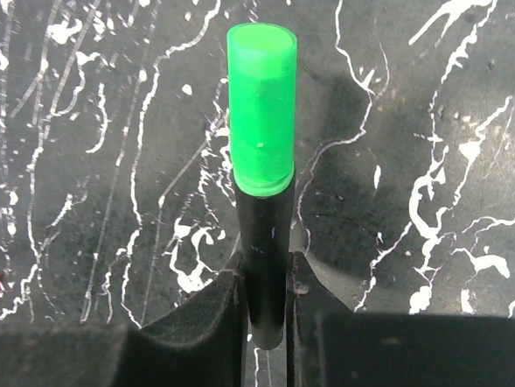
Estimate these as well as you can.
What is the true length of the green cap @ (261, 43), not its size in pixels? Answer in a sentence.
The real-world length of the green cap @ (261, 43) comes to approximately 3.8 cm.
